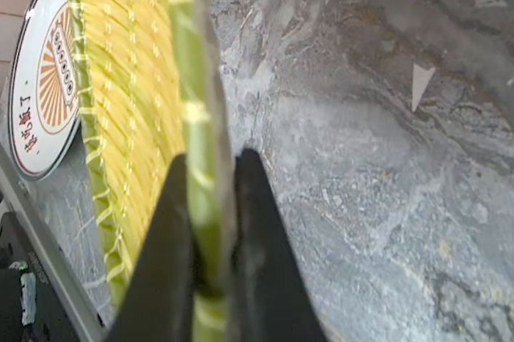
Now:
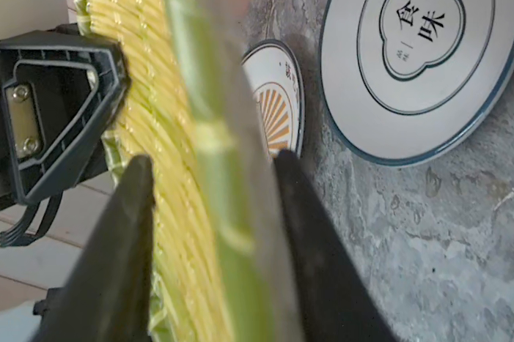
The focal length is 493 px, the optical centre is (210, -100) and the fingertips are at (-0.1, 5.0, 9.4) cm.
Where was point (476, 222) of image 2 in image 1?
[229, 43]
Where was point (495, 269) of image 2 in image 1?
[243, 72]
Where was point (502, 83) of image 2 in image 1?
out of view
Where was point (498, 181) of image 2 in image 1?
[242, 5]
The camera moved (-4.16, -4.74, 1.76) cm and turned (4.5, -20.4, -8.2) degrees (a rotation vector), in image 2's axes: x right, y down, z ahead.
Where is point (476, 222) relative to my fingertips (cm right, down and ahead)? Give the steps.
Same point in image 1: (229, 43)
Lens distortion: small, but non-square pixels can throw off triangulation
Depth by eye ~ 27.7 cm
Right of the camera ~ 15.1 cm
Down from the camera ~ 17.1 cm
Offset = (right, down, depth) - fingertips = (15.1, 17.1, 27.7) - (-0.1, 5.0, 9.4) = (15.2, 12.1, 18.3) cm
Is that point where the fingertips would close? no
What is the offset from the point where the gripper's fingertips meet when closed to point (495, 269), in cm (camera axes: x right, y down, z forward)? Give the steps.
Same point in image 1: (243, 72)
Lens distortion: small, but non-square pixels can throw off triangulation
Depth by eye ~ 25.7 cm
Right of the camera ~ 15.0 cm
Down from the camera ~ 18.1 cm
Offset = (right, down, depth) - fingertips = (15.0, 18.1, 25.7) - (-0.1, 5.0, 9.4) = (15.1, 13.1, 16.3) cm
Is that point where the fingertips would close? no
